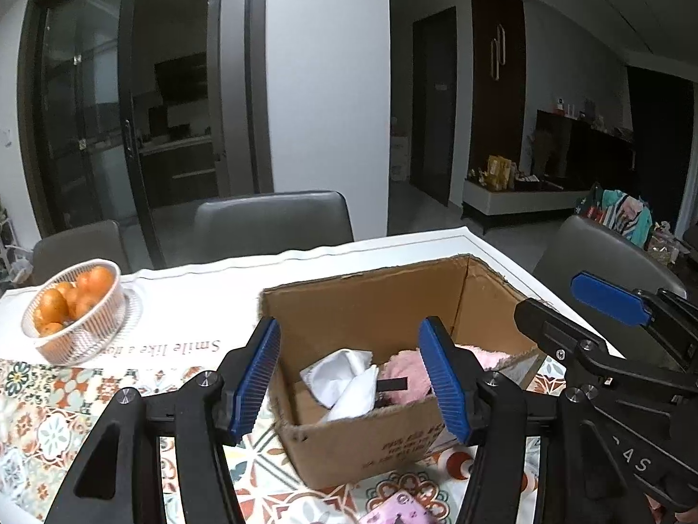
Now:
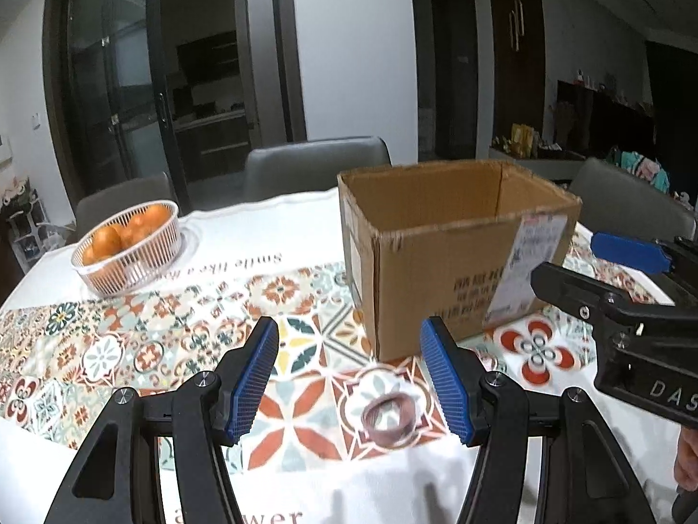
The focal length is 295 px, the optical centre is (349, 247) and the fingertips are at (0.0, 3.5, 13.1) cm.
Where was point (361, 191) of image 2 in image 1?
[288, 308]
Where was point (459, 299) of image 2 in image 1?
[391, 452]
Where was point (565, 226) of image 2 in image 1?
[533, 363]
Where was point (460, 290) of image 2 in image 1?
[391, 447]
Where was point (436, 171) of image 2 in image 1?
[384, 277]
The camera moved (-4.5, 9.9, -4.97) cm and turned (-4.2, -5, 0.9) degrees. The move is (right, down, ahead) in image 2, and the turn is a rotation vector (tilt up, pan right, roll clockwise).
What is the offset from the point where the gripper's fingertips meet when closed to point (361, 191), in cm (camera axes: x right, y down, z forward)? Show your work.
In image 1: (288, 308)
Lens distortion: small
Without the rotation = (288, 308) rotated by (4.2, 5, -0.9) degrees = (316, 286)
Shift in y = 286 - 191 = 95 px
Pixels from centre = 286 - 247 = 39 px
Depth = (focal length * move down - pixels from centre * move ahead) / shift = (295 * 9.9 - 39 * (-4.97)) / 95 = (2920.5 - (-193.83)) / 95 = 3114.33 / 95 = 32.8 cm
Right of the camera = (x - centre x) * depth / focal length = (361 - 349) * 32.8 / 295 = 1.3 cm
Down from the camera = (y - centre y) * depth / focal length = (191 - 247) * 32.8 / 295 = -6.2 cm
From the fingertips = (right, down, depth) - fingertips = (1.3, -6.2, 32.8) - (0.0, 3.5, 13.1) = (1.3, -9.7, 19.7) cm
Between the fingers? no
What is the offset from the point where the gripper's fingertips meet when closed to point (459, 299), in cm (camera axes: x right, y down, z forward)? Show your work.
In image 1: (391, 452)
Lens distortion: too large to triangulate
Depth by eye ~ 24.7 cm
Right of the camera ~ 9.7 cm
Down from the camera ~ 4.7 cm
From the fingertips = (right, down, depth) - fingertips = (9.7, 4.7, 24.7) - (0.0, 3.5, 13.1) = (9.7, 1.2, 11.6) cm
Between the fingers? no
